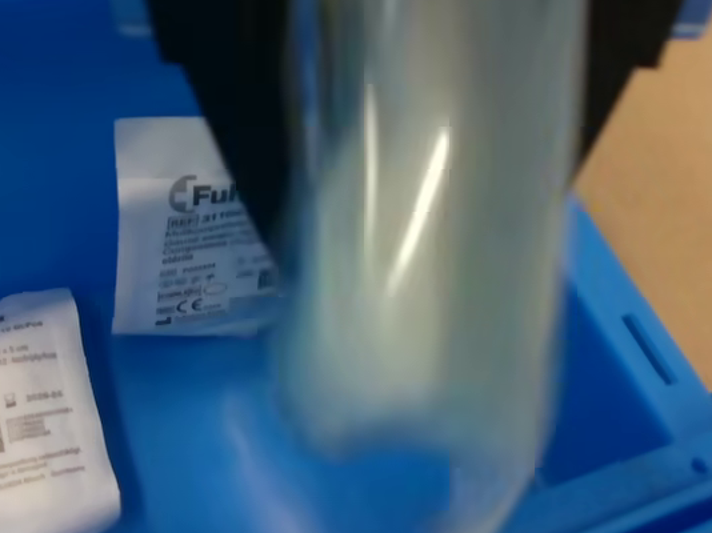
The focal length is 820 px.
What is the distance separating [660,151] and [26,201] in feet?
0.753

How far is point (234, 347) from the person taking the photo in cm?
26.1

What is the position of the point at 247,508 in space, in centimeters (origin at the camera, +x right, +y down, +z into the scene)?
(-3.1, 6.9, 23.4)

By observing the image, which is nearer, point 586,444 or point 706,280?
point 586,444

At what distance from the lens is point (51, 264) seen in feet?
0.765

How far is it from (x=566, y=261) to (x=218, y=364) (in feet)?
0.361

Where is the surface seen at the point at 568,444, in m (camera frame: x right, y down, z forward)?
(0.061, 0.051, 0.237)

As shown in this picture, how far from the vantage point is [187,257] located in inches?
8.72

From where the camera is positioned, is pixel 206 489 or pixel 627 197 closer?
pixel 206 489

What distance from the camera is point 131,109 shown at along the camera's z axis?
193mm

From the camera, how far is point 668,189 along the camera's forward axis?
309 mm

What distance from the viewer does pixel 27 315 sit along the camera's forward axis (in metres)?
0.231

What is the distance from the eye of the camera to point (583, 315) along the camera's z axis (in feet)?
0.720

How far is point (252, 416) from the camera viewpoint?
24.9cm

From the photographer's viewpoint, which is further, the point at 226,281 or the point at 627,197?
the point at 627,197

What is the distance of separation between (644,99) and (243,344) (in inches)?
7.50

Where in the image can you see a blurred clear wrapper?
(438, 251)

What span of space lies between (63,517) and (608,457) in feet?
0.463
